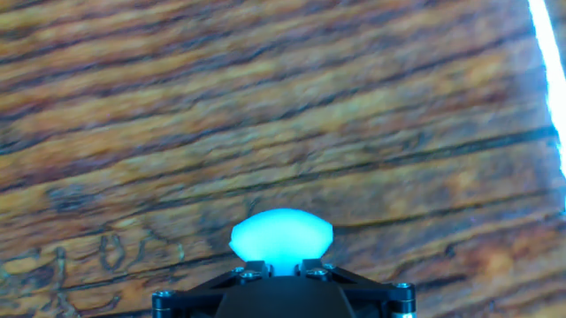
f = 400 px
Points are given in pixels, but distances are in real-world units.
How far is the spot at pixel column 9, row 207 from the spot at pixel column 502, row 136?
35.8 cm.
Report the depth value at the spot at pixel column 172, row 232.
28.7 cm.
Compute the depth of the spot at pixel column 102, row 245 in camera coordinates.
28.6 cm.
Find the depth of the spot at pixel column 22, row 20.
28.6 cm.
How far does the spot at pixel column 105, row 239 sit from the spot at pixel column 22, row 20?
16.8 cm.
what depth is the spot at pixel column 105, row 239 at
28.6 cm.
